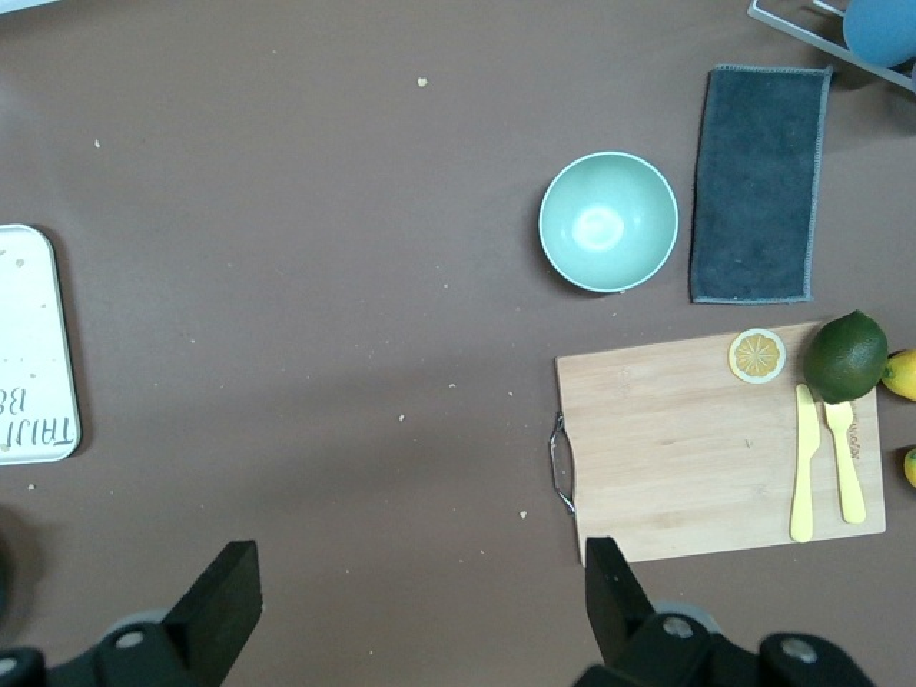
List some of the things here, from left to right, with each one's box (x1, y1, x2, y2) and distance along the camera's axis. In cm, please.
1. white tray: [0, 225, 80, 465], 61.9 cm
2. turquoise bowl: [540, 152, 678, 293], 57.1 cm
3. wooden cutting board: [557, 323, 885, 561], 59.1 cm
4. dark blue cloth: [690, 64, 832, 305], 56.3 cm
5. yellow lemon: [729, 328, 786, 384], 57.8 cm
6. yellow knife: [790, 384, 820, 542], 58.1 cm

